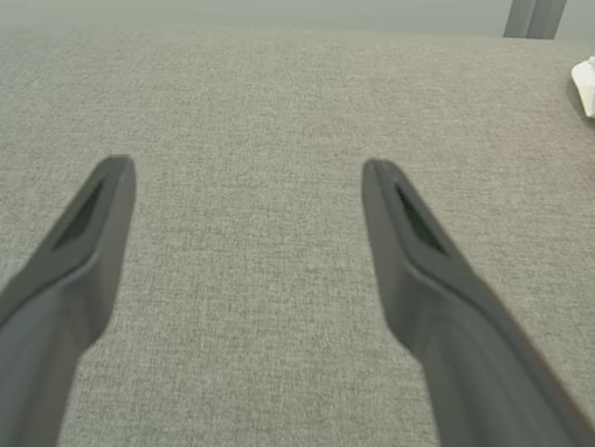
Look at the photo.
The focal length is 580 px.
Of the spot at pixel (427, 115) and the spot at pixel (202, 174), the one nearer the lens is the spot at pixel (202, 174).
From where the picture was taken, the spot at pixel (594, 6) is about 769 millimetres away.
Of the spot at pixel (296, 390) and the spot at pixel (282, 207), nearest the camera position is the spot at pixel (296, 390).
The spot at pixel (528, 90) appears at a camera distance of 390 millimetres.
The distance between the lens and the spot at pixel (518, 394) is 70 millimetres.
